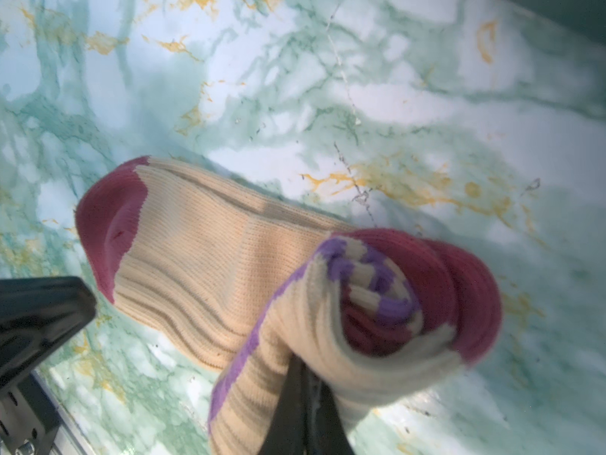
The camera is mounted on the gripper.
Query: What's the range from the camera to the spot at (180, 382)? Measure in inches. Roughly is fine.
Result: ~6 inches.
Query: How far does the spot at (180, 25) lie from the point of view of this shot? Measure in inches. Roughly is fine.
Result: ~5 inches.
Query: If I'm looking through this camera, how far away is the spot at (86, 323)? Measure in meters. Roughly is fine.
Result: ~0.09 meters.
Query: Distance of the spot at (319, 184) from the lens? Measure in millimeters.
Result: ~109 millimeters.
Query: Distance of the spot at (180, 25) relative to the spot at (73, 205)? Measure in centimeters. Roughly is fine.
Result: ~13 centimeters.
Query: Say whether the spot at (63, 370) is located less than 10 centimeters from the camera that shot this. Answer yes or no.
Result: No.
